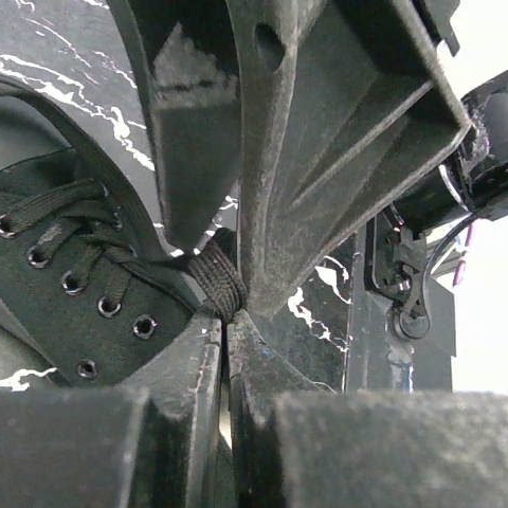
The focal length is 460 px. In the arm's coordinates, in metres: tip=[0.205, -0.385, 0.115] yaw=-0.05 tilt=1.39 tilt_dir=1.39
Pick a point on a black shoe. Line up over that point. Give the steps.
Black shoe: pixel (41, 228)
Going straight down, the gripper lands at: (223, 312)
Error right in the picture ≈ -0.052 m
Error up in the picture ≈ 0.038 m
Picture right, in the arm's axes = (cos(yaw), sin(yaw)) = (cos(-0.05), sin(-0.05)) = (0.999, -0.050)
Picture up, in the arm's axes = (-sin(yaw), cos(yaw)) = (0.050, 0.999)
Move = error right · picture right + error up · picture up = -0.052 · (0.999, -0.050) + 0.038 · (0.050, 0.999) = (-0.050, 0.041) m
New position = tip + move = (0.205, -0.385) + (-0.050, 0.041) = (0.155, -0.344) m
Distance to move = √((-0.050)² + 0.041²) = 0.065 m
Lined up to begin with (within 0.02 m)? 0.065 ≥ 0.02, so no
